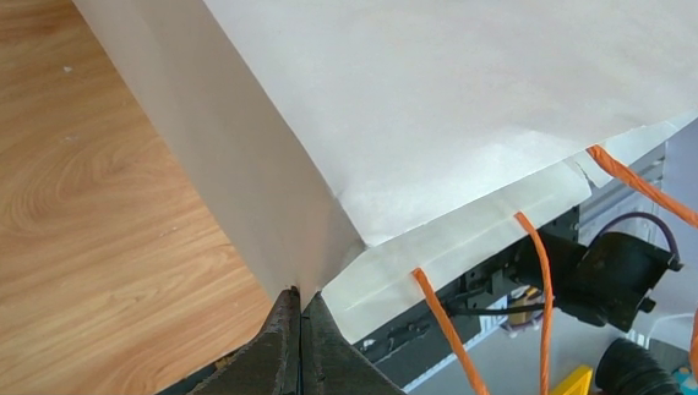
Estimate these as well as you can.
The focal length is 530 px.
Looking through the camera, the spot at pixel (369, 209) is about 11.2 cm away.
The spot at pixel (317, 4) has a depth from the camera of 13.1 cm.
The straight-line distance between the spot at pixel (127, 240) and the spot at pixel (489, 26) is 27.9 cm.
